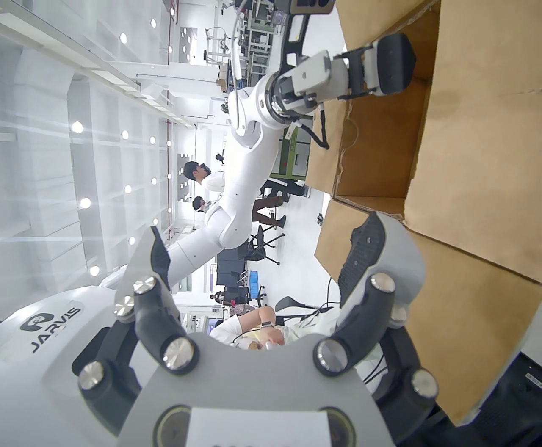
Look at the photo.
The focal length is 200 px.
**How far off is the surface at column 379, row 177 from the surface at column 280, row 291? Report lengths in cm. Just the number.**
320.6

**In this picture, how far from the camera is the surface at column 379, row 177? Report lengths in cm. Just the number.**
37.7

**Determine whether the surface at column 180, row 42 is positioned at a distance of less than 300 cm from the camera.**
nope

